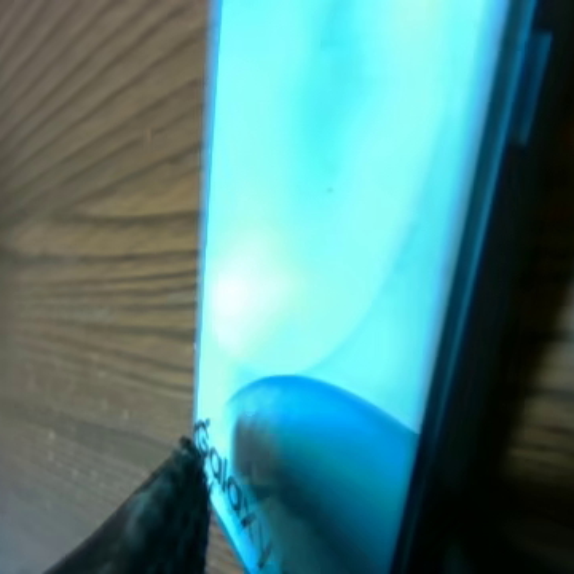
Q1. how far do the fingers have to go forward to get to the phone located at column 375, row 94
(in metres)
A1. 0.008 m

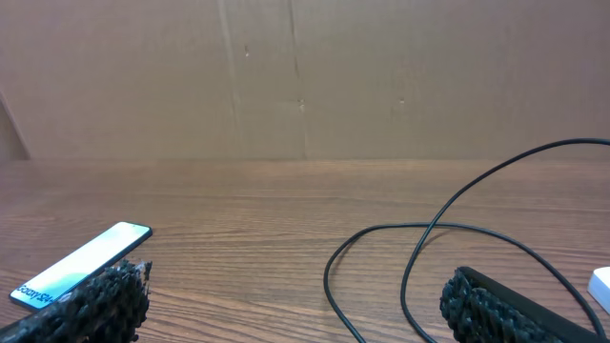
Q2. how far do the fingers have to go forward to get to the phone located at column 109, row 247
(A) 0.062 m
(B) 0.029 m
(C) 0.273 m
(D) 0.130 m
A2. C

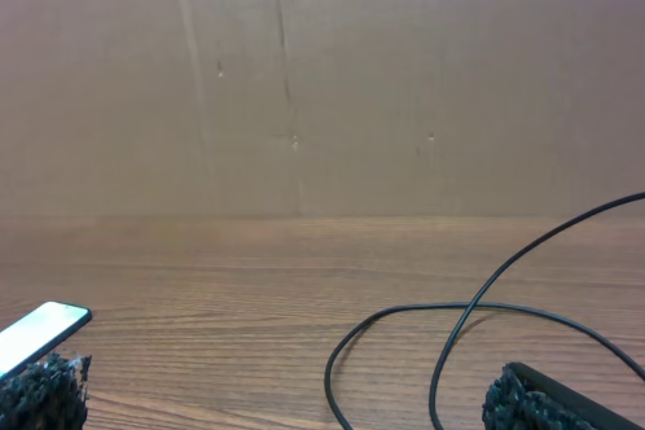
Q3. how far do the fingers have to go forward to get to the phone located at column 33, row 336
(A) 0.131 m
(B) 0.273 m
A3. B

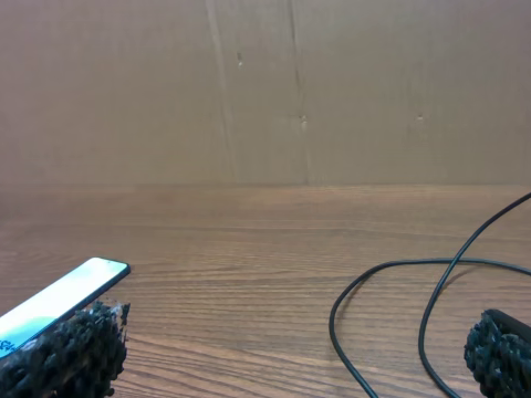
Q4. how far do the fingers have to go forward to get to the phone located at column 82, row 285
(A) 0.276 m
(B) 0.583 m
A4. A

